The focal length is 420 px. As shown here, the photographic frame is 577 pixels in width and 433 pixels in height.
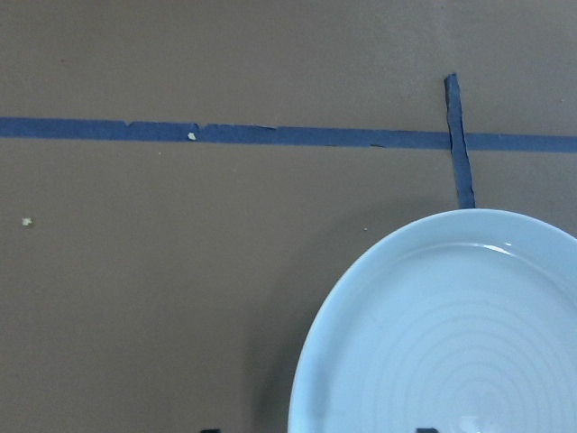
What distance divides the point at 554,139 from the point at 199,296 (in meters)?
0.211

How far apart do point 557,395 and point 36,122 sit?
0.269 metres

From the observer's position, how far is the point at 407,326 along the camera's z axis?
188 mm

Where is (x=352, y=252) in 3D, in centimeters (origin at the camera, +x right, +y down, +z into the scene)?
(3.0, 1.6, 19.9)

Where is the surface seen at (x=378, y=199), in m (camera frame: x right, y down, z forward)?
(0.044, -0.009, 0.208)

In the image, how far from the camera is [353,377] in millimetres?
178

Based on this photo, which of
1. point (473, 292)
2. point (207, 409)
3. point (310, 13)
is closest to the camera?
point (207, 409)

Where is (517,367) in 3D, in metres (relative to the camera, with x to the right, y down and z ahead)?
(0.106, 0.069, 0.195)

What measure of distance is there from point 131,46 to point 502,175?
0.201m

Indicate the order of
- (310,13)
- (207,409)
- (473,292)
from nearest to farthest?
(207,409)
(473,292)
(310,13)

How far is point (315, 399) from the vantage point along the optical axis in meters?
0.171

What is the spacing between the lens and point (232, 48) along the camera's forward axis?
0.211m

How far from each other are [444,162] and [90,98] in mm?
176

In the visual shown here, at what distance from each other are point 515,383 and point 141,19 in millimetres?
249

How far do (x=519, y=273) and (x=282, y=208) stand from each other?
0.118m

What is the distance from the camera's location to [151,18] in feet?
0.678

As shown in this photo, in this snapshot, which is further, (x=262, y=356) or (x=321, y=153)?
(x=321, y=153)

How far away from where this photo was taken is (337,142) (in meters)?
0.209

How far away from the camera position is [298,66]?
0.707ft

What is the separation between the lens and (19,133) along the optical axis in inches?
7.21

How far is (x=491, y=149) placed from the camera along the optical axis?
22.6 centimetres

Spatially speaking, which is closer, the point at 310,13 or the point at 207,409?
the point at 207,409

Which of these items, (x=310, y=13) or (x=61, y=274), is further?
(x=310, y=13)
